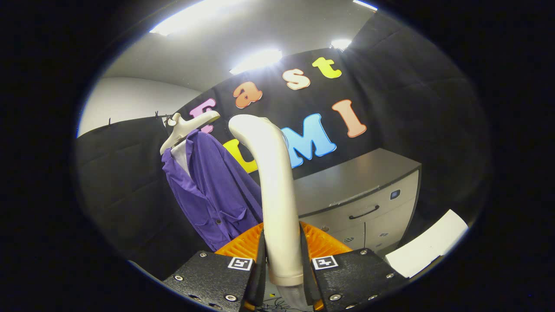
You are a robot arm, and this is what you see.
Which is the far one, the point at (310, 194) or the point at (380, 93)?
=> The point at (380, 93).
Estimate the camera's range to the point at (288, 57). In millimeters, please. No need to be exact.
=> Approximately 884 millimeters.
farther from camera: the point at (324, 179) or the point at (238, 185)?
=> The point at (324, 179).
